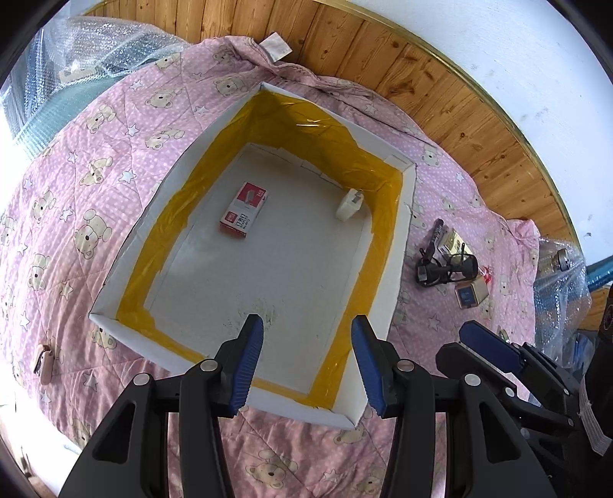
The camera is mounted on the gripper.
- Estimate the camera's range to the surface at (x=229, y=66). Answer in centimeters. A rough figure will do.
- It's roughly 36 centimeters from the lens.
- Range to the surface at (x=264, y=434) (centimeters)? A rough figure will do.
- About 22 centimeters from the camera.
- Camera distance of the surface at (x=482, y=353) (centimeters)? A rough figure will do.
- Somewhere near 12 centimeters.
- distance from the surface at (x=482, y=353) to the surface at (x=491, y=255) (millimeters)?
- Just about 482 millimeters.
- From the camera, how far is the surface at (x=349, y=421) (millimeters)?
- Approximately 155 millimeters.
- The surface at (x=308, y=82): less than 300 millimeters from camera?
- Nope.
